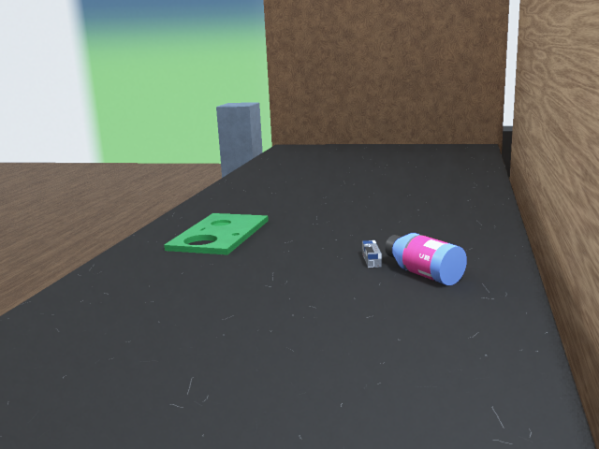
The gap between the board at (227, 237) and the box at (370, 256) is 19.3 cm.
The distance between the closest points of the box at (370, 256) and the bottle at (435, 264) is 0.6 cm.
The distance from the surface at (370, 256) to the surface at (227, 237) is 24.3 cm.
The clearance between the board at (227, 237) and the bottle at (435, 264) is 23.2 cm.
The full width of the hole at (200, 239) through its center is 5.2 cm.
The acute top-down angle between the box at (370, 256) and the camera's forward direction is 1 degree.
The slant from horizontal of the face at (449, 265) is 90 degrees.
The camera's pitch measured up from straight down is 73 degrees.
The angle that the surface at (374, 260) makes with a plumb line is 0 degrees.
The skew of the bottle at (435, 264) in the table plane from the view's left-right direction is 54 degrees.
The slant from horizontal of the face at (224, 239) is 0 degrees.
